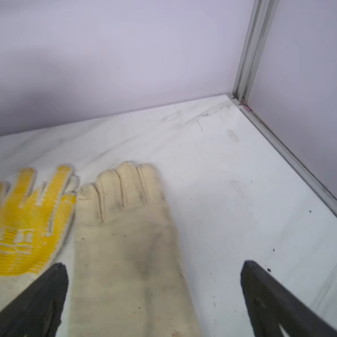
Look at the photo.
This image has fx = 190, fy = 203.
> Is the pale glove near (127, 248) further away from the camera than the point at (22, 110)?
no
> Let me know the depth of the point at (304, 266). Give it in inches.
about 9.5 in
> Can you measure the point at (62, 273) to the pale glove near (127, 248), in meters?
about 0.143 m
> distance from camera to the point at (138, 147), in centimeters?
about 36.4 cm
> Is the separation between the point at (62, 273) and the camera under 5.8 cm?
no
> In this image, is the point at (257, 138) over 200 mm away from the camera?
yes
